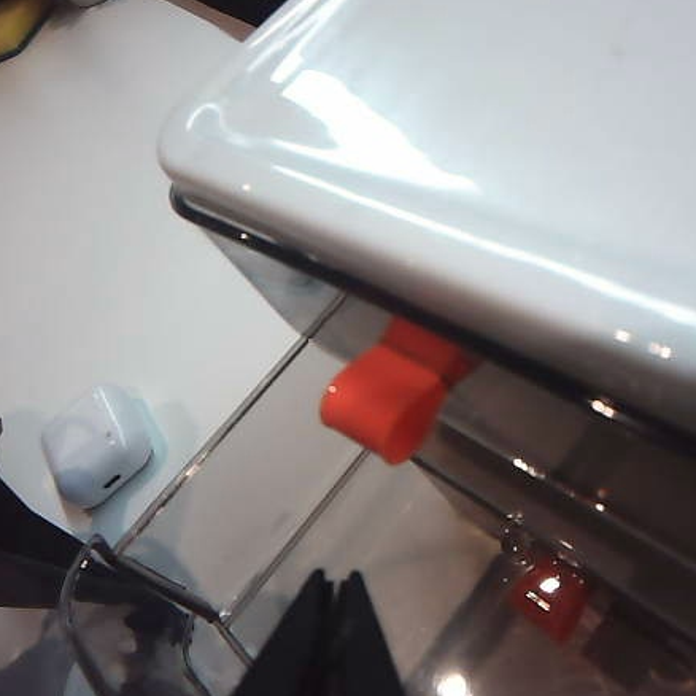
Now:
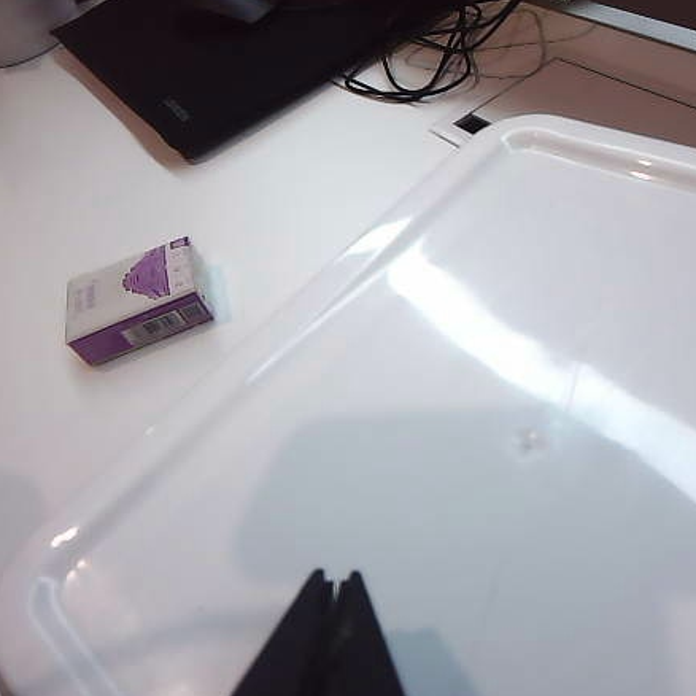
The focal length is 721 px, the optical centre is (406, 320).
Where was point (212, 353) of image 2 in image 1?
hidden
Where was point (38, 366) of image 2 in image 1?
[163, 223]
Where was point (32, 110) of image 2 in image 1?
[126, 32]
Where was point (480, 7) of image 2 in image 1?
out of view
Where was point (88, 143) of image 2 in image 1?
[180, 45]
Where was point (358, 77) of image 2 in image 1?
out of view
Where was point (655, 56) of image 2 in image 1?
out of view
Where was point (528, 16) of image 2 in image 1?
out of view
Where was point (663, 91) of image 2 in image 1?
out of view
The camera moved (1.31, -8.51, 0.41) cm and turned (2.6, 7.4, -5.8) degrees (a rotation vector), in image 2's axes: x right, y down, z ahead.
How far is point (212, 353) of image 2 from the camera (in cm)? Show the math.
Same point in image 1: hidden, so can't triangulate
Estimated depth ≈ 39.5 cm
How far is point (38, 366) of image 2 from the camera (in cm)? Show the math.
Same point in image 1: (163, 223)
Lens distortion: small
Without the rotation = (163, 223) rotated by (-2.6, -7.4, 5.8) degrees = (66, 222)
Shift in y = 222 - 366 = -144 px
Pixels from centre = 222 - 320 = -98 px
Depth = (focal length * move down - pixels from centre * move ahead) / shift = (721 * (-8.51) - (-98) * 0.41) / (-144) = (-6135.71 - (-40.18)) / (-144) = -6095.53 / (-144) = 42.3 cm
